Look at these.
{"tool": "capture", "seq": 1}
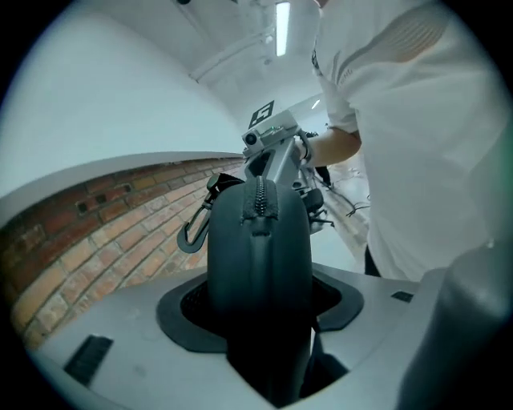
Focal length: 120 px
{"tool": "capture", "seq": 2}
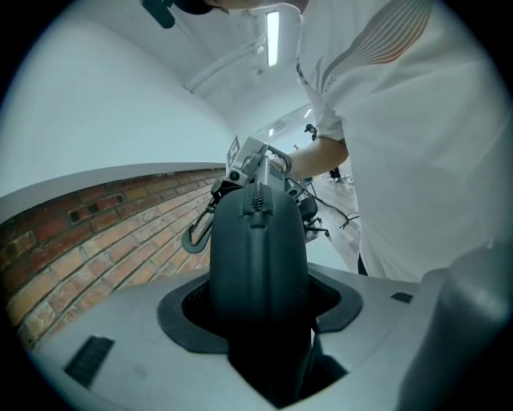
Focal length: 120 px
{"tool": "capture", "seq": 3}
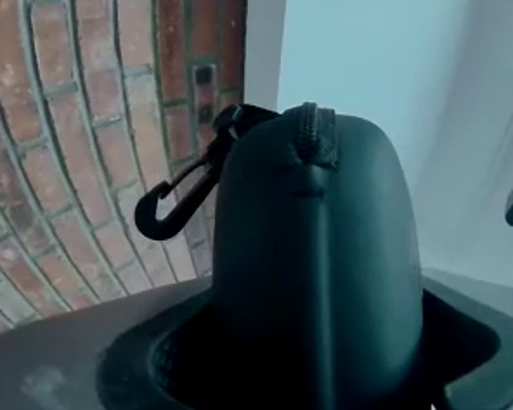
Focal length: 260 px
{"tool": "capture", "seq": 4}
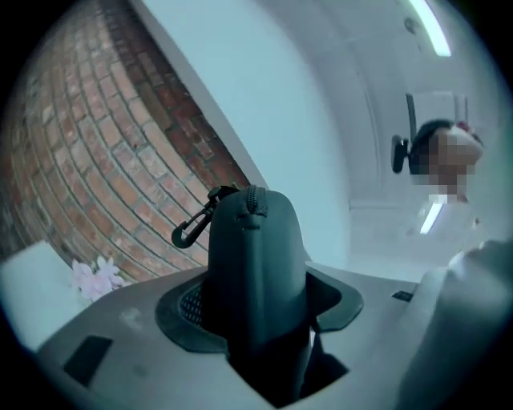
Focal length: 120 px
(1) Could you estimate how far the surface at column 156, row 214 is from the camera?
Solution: From the viewpoint of this photo, the surface at column 156, row 214 is 31.7 centimeters away.
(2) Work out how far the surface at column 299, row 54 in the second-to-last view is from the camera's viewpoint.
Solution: From where the picture was taken, the surface at column 299, row 54 in the second-to-last view is about 36.4 centimeters away.
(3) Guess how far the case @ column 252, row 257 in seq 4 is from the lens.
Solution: The distance from the camera to the case @ column 252, row 257 in seq 4 is 6.4 centimeters.
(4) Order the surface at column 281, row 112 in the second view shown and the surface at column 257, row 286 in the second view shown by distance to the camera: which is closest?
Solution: Of the surface at column 281, row 112 in the second view shown and the surface at column 257, row 286 in the second view shown, nearest the camera position is the surface at column 257, row 286 in the second view shown.
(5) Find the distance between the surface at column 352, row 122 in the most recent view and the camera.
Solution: The camera is separated from the surface at column 352, row 122 in the most recent view by 118.6 centimeters.
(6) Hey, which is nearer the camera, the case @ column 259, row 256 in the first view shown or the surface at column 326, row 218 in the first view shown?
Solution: Between the case @ column 259, row 256 in the first view shown and the surface at column 326, row 218 in the first view shown, the one that comes first in depth is the case @ column 259, row 256 in the first view shown.
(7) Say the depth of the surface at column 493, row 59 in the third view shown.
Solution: The surface at column 493, row 59 in the third view shown sits 105.1 centimeters from the camera.
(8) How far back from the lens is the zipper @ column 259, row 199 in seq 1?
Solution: The zipper @ column 259, row 199 in seq 1 appears at a camera distance of 7.3 centimeters.
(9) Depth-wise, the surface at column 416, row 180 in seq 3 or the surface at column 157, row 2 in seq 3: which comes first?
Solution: In the depth comparison of the surface at column 416, row 180 in seq 3 and the surface at column 157, row 2 in seq 3, the closer one is the surface at column 157, row 2 in seq 3.
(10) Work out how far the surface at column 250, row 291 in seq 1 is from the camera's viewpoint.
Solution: Seen from the camera, the surface at column 250, row 291 in seq 1 lies at a depth of 6.1 centimeters.
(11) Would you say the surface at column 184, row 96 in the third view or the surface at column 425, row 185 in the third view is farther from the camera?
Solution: Of the surface at column 184, row 96 in the third view and the surface at column 425, row 185 in the third view, the camera is farther from the surface at column 425, row 185 in the third view.
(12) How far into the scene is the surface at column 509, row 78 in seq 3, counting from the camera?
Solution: The picture puts the surface at column 509, row 78 in seq 3 at a depth of 103.5 centimeters.
